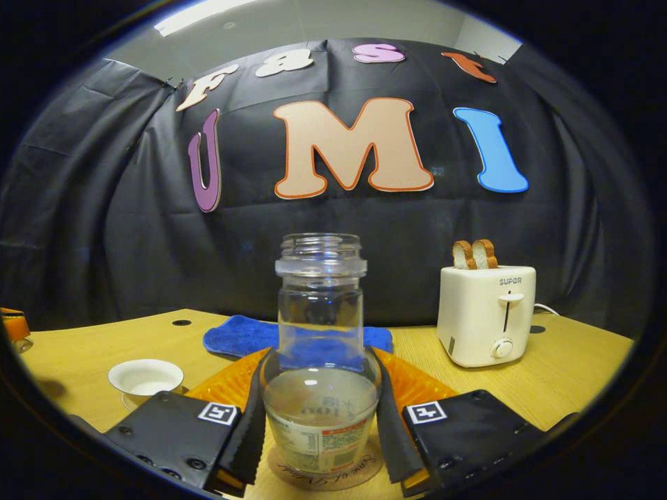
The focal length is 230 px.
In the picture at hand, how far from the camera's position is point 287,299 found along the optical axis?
0.315 feet

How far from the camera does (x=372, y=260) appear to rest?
0.514 m

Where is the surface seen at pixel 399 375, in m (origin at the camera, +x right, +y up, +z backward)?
(0.038, -0.078, -0.100)

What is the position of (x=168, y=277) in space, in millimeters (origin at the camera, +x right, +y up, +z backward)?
(-586, -107, -623)

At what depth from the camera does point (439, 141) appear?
0.469m

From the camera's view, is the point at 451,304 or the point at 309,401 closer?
the point at 309,401

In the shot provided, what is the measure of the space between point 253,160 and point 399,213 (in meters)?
0.423

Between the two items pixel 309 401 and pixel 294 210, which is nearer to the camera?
pixel 309 401

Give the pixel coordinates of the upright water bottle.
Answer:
(320, 361)

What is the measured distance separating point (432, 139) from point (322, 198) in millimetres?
349

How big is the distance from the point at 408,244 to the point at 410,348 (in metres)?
0.265

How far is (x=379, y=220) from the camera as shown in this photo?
507 mm

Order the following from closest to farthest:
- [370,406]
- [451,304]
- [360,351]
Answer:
[370,406], [360,351], [451,304]

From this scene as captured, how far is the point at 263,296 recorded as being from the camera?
55.9cm

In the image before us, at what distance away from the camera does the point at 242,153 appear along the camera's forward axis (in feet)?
1.795

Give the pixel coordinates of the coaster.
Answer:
(324, 473)

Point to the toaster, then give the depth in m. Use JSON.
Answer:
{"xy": [487, 316], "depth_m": 0.234}

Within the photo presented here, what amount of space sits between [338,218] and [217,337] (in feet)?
1.284

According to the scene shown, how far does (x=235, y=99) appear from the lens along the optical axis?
1.827 feet

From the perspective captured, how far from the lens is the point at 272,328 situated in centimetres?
40.9
